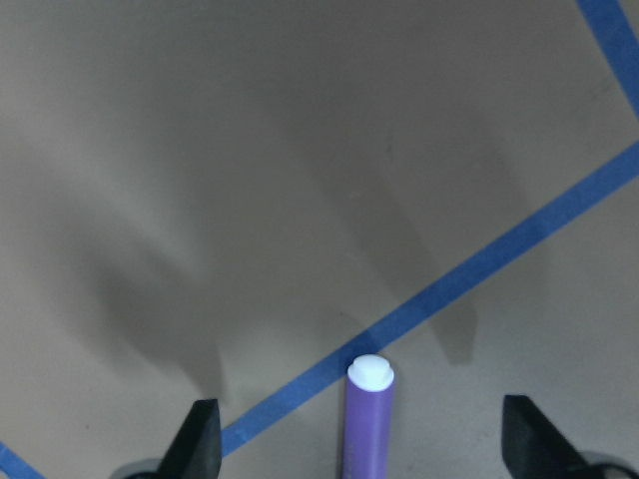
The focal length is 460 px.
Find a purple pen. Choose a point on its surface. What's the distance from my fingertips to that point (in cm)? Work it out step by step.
Where the fingertips would meet: at (358, 407), depth ~ 16.0 cm
Purple pen: at (371, 376), depth ~ 14.9 cm
Ahead = object depth - fingertip depth = 14.9 - 16.0 = -1.1 cm
Right of the fingertips ~ 0.4 cm
Down from the fingertips ~ -1.4 cm
Total distance = sqrt(ahead**2 + right**2 + down**2) = sqrt((-1.1)**2 + 0.4**2 + (-1.4)**2) = 1.8 cm
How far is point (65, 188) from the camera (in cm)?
13.6
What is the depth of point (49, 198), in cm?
13.6
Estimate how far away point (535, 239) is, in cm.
15.0
